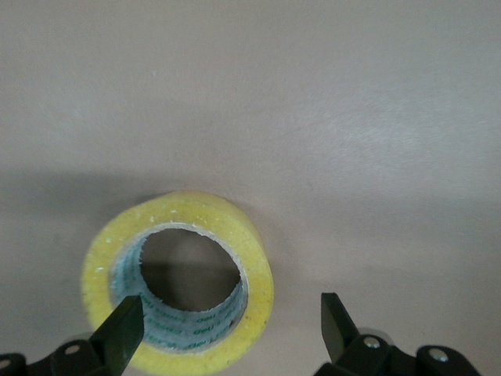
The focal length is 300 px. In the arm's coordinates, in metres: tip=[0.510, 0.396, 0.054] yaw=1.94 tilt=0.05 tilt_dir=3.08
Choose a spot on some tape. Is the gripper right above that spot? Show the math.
Tape: pixel (183, 344)
Spot straight below the gripper: (235, 263)
Gap right in the picture ≈ -0.033 m
Gap up in the picture ≈ -0.041 m
Picture right, in the arm's axes = (cos(yaw), sin(yaw)) = (cos(1.94), sin(1.94)) = (-0.361, 0.933)
Picture up, in the arm's axes = (-sin(yaw), cos(yaw)) = (-0.933, -0.361)
Move = gap right × picture right + gap up × picture up = -0.033 × (-0.361, 0.933) + (-0.041) × (-0.933, -0.361) = (0.050, -0.016) m
Target = tip + move = (0.510, 0.396) + (0.050, -0.016) = (0.560, 0.380) m
Length of the move = √(0.050² + (-0.016)²) = 0.052 m
Lined up (within 0.02 m)? 0.052 ≥ 0.02, so no
